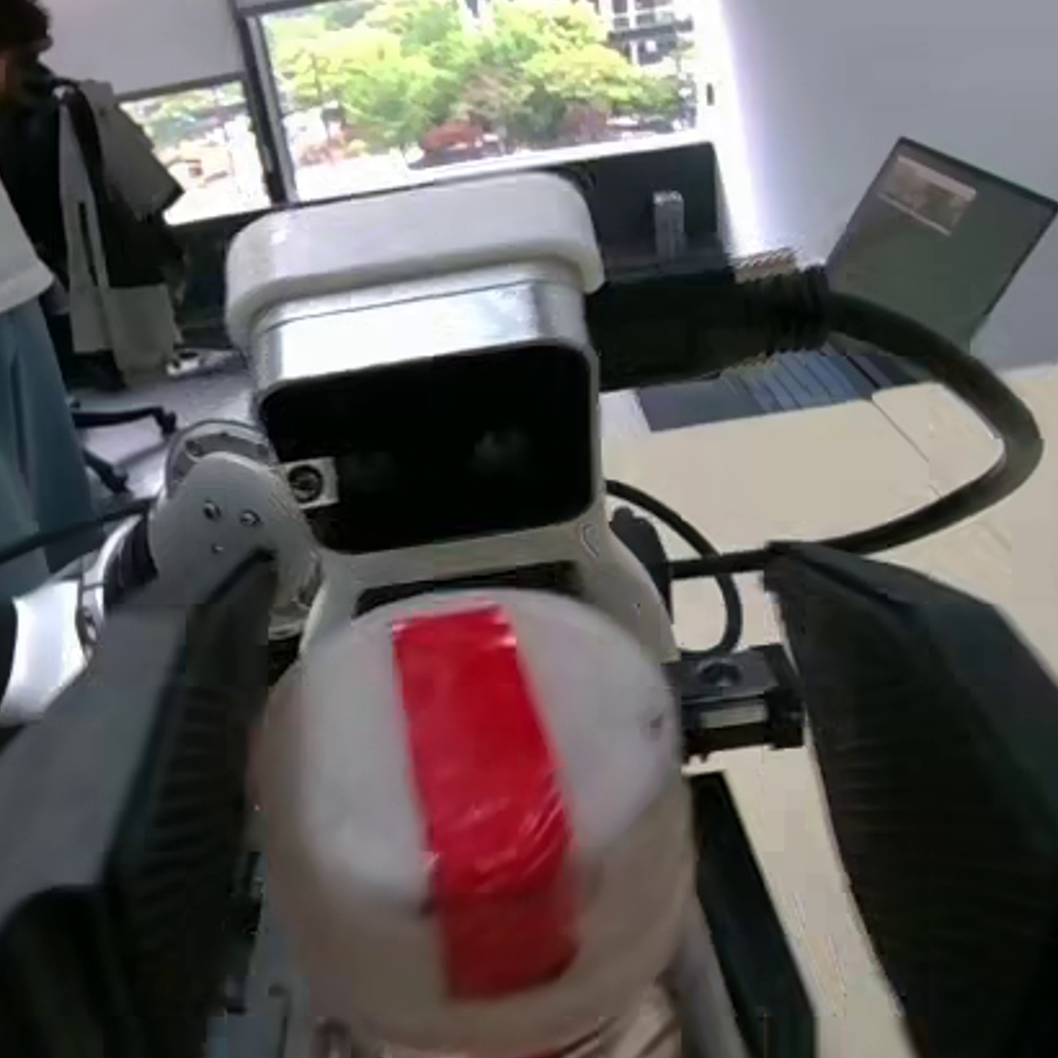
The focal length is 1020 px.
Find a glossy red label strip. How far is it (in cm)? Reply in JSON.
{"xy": [481, 757], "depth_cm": 8.4}
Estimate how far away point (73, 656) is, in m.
0.354
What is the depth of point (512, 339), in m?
0.109
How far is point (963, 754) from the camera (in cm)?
7.0
